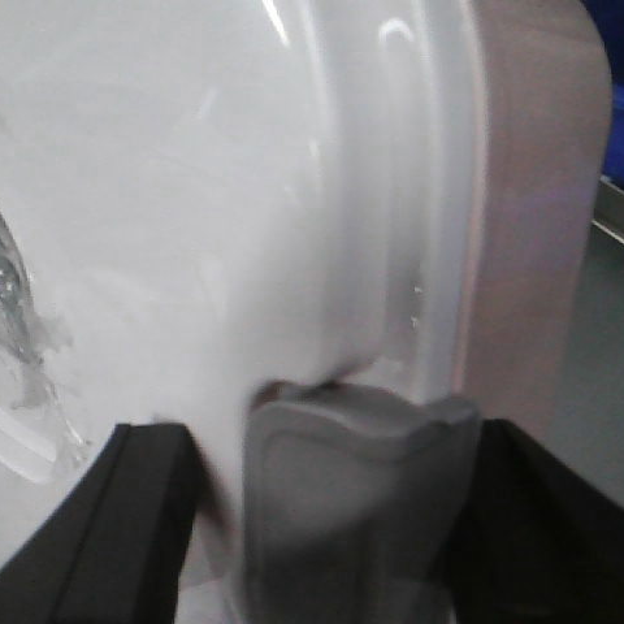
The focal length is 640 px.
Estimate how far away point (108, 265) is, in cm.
11.7
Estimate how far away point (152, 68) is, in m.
0.090
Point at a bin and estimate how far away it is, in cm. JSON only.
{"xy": [150, 195], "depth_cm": 9.9}
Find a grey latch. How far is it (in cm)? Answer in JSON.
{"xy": [351, 508], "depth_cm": 8.5}
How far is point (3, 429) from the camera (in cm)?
19.6
